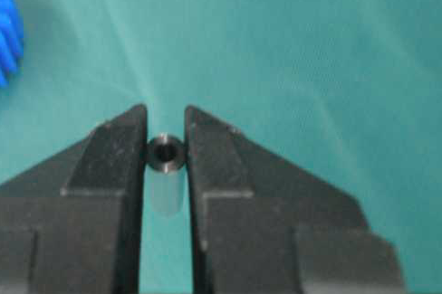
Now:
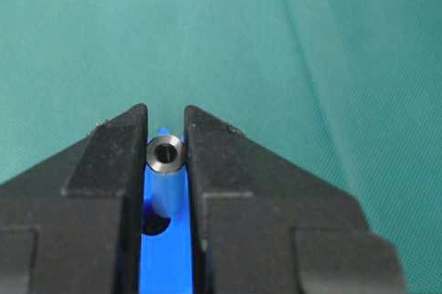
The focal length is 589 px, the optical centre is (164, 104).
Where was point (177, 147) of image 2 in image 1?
moved
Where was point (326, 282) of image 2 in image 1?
on the gripper
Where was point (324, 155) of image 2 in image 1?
out of view
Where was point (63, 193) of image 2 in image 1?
on the gripper
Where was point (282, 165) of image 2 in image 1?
on the gripper
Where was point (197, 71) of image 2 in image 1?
out of view
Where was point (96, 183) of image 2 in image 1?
on the gripper
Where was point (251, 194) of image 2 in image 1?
on the gripper
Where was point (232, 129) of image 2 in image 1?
on the gripper
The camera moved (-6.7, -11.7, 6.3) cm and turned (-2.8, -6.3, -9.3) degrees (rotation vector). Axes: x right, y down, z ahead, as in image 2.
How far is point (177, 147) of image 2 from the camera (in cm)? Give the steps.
Same point in image 1: it moved, so can't triangulate
Depth by eye ≈ 14.8 cm
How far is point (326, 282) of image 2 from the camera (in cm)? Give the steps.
Same point in image 1: it moves with the camera, so can't triangulate
Depth by eye ≈ 7.8 cm
